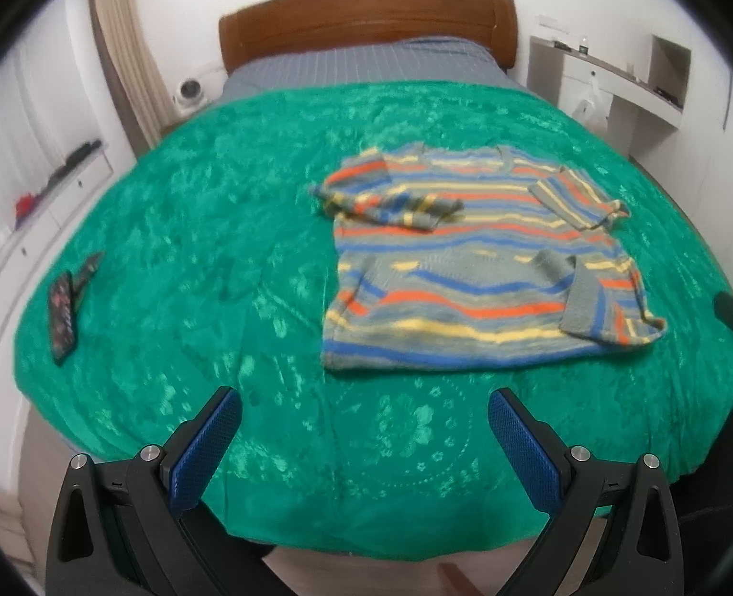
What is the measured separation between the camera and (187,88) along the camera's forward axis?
1.393 meters

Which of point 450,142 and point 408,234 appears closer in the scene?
point 408,234

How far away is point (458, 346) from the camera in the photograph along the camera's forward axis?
21.6 centimetres

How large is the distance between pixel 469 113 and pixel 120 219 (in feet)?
2.660

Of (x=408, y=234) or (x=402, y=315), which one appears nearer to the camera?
(x=402, y=315)

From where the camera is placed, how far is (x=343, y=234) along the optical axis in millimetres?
309

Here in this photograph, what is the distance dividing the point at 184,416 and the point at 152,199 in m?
0.469

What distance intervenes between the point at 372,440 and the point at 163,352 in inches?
8.44

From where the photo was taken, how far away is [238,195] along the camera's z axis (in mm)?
403

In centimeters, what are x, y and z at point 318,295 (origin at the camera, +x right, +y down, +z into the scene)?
(-4.3, -0.3, 26.6)

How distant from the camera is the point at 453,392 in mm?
207

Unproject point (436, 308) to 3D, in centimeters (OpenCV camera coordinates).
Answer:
(5.5, 0.8, 22.9)

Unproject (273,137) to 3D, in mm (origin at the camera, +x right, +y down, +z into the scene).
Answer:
(-199, -349, 553)

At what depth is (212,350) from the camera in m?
0.239

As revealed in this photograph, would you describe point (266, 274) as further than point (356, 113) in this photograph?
No

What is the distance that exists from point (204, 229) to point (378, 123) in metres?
0.413

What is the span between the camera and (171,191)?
0.455 metres

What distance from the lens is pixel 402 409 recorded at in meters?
0.205

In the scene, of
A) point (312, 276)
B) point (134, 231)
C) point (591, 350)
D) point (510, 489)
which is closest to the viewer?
point (510, 489)

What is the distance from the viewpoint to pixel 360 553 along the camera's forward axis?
161mm

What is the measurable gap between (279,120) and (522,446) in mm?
814

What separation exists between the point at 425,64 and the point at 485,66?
320mm

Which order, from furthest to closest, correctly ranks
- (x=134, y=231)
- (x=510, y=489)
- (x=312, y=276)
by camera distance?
(x=134, y=231), (x=312, y=276), (x=510, y=489)
